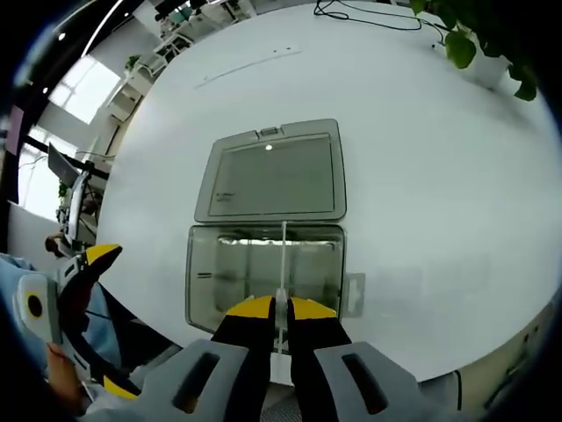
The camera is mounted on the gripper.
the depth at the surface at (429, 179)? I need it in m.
0.158 metres.
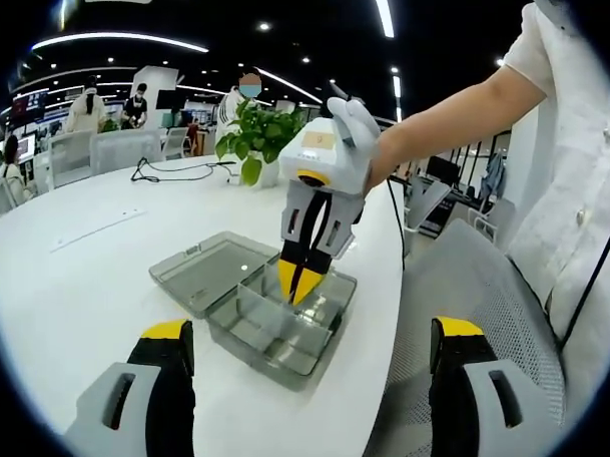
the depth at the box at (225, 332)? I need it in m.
0.163 metres.
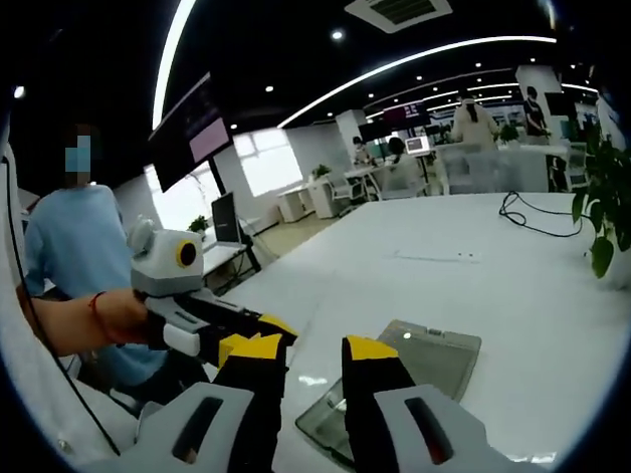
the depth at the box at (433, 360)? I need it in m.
0.228 metres.
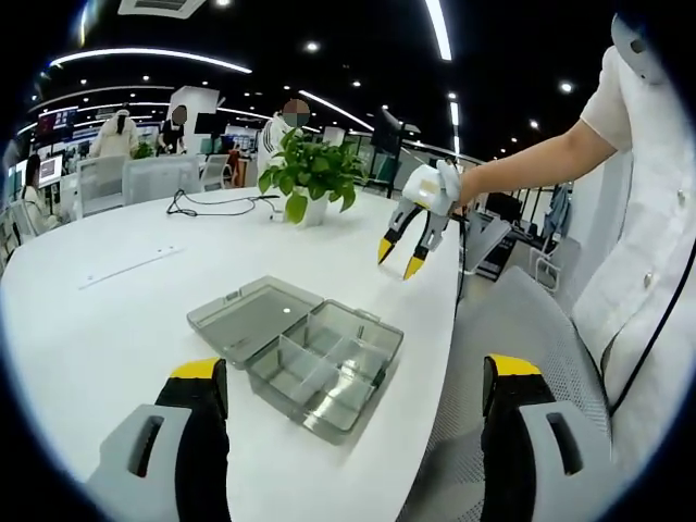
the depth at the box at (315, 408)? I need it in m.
0.198 metres.
